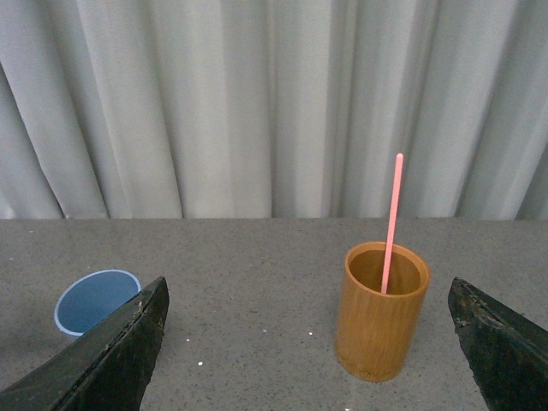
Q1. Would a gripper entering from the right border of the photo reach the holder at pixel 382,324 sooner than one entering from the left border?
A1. yes

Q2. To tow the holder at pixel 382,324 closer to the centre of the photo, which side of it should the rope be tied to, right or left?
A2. left

